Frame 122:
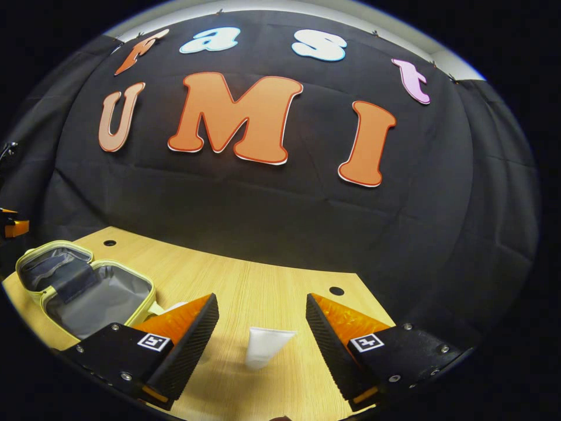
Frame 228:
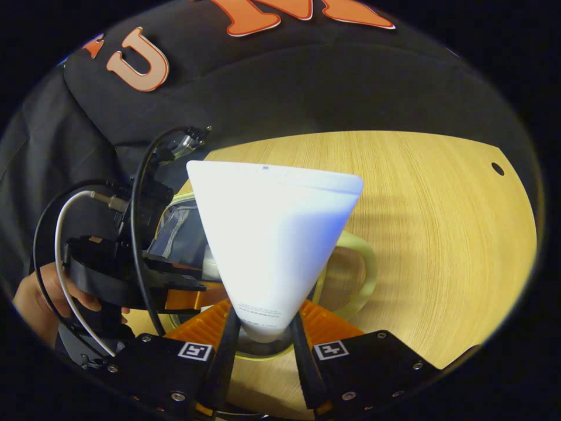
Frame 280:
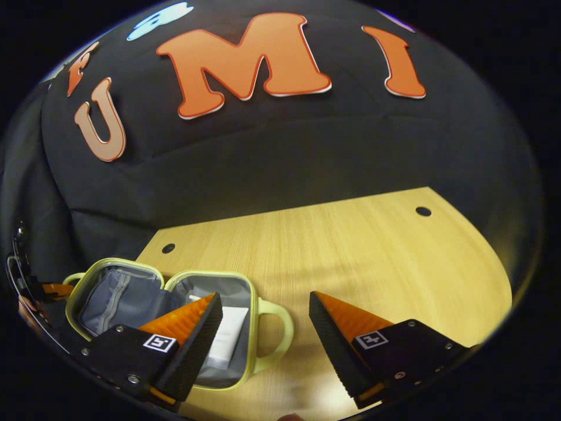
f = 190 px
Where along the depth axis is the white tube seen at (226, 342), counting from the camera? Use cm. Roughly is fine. 28
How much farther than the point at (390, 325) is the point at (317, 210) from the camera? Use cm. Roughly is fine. 60
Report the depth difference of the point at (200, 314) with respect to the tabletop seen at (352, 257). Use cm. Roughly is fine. -37
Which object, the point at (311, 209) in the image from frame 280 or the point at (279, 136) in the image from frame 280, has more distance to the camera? point at (311, 209) in the image from frame 280
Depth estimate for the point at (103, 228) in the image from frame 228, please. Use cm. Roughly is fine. 59
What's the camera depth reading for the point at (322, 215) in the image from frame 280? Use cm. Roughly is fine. 64
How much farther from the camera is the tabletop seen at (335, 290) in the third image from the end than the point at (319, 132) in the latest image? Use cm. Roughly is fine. 10
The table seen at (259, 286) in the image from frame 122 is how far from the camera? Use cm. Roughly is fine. 52
